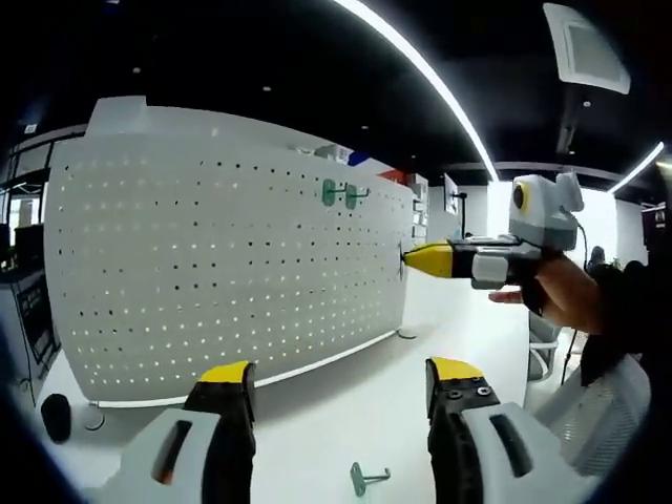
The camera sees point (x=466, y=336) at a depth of 506 mm.
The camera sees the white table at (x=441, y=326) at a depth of 586 mm.
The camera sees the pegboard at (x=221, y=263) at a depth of 257 mm.
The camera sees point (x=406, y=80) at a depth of 1925 mm.
